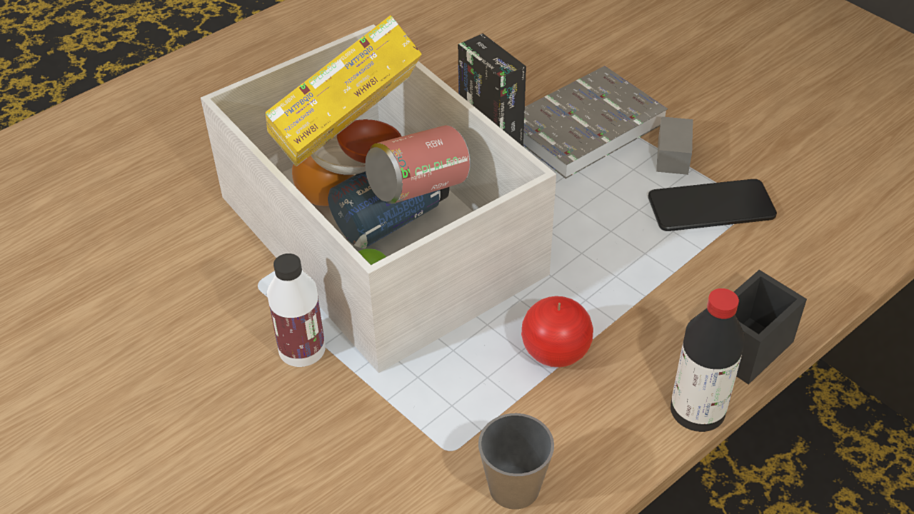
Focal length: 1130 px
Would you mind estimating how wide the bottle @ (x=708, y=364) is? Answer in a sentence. The breadth of the bottle @ (x=708, y=364) is about 0.06 m.
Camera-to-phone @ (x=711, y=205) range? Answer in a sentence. The picture puts the phone @ (x=711, y=205) at a depth of 1.50 m.
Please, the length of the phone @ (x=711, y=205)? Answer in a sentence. A ruler laid along the phone @ (x=711, y=205) would read about 0.16 m.
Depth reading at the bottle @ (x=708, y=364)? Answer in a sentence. As far as I can tell, the bottle @ (x=708, y=364) is 1.18 m from the camera.
